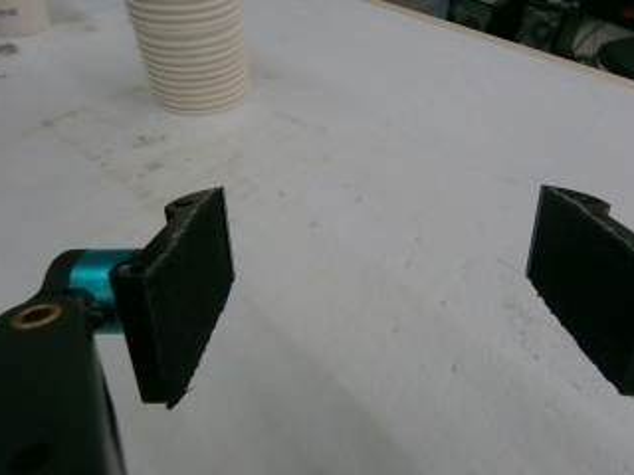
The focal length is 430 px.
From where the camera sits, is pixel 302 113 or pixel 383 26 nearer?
pixel 302 113

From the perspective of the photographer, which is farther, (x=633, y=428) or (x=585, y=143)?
(x=585, y=143)

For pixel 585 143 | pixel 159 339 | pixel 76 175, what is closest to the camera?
pixel 159 339

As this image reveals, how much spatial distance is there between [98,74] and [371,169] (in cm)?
24.5

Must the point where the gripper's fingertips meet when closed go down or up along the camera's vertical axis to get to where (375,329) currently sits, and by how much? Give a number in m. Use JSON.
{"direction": "down", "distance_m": 0.034}

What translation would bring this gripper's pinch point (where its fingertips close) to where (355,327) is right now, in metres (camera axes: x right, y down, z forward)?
(0.001, 0.033, 0.077)

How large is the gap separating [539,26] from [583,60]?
0.338 m

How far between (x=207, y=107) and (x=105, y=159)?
77 mm

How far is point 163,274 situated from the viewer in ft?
0.251

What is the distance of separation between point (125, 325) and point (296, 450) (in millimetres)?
104

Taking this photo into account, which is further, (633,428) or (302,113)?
(302,113)

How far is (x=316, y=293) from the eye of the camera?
20.2cm

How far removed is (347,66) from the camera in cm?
37.2

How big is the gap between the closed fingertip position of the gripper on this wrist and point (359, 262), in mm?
104

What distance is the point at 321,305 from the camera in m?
0.197

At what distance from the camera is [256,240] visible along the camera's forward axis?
226 mm

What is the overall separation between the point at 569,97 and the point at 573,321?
315 millimetres

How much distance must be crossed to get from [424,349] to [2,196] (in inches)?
9.54

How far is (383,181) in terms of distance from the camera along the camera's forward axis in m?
0.260

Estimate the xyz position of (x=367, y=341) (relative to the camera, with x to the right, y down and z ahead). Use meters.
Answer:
(0.022, 0.045, 0.184)

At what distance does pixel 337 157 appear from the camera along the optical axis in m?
0.277

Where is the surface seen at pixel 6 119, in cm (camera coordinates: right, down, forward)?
(-21.2, -8.1, 30.9)

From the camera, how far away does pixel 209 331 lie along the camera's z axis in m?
0.096

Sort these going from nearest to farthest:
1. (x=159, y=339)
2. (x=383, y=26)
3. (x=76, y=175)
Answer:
(x=159, y=339)
(x=76, y=175)
(x=383, y=26)

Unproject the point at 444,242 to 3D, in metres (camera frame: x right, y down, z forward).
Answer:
(0.068, 0.003, 0.224)

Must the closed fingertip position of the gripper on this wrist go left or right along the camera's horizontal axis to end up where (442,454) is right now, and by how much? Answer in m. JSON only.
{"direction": "right", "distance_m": 0.029}

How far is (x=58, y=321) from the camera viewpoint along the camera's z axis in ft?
0.221
